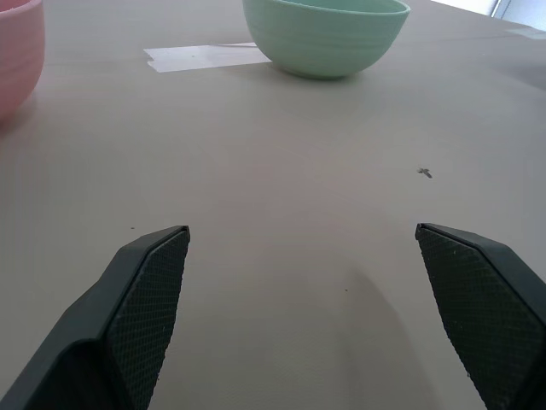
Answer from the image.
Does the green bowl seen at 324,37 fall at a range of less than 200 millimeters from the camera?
no
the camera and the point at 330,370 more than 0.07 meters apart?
yes
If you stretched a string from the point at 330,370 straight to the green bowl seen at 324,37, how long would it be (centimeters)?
23 centimeters
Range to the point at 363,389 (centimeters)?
10 centimeters
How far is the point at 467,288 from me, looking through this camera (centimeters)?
8 centimeters
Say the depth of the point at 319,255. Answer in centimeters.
14 centimeters
